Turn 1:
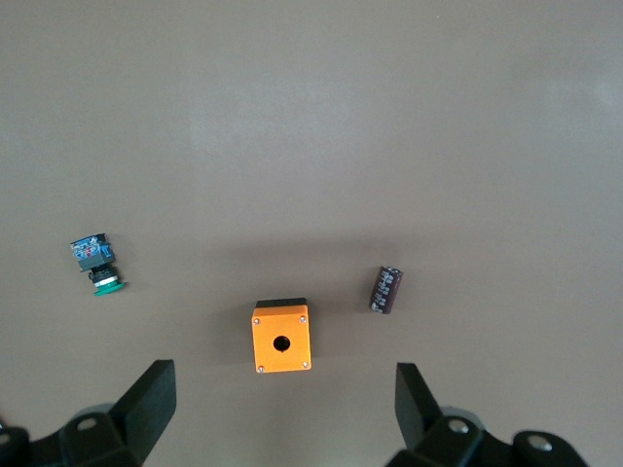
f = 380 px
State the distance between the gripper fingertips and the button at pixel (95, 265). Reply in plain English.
It measures 42.5 centimetres.

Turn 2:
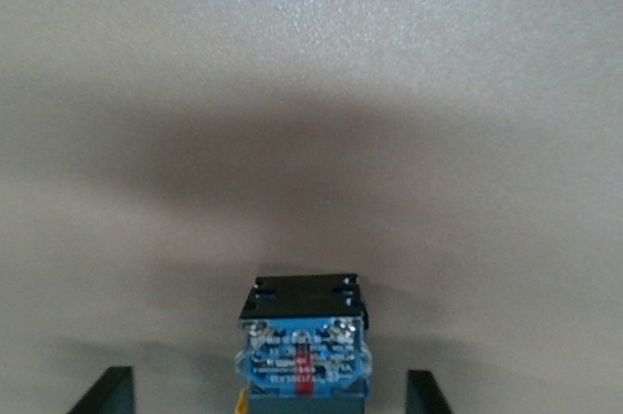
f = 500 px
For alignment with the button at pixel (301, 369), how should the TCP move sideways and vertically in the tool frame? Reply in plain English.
About 0.9 centimetres to the right and 1.9 centimetres up.

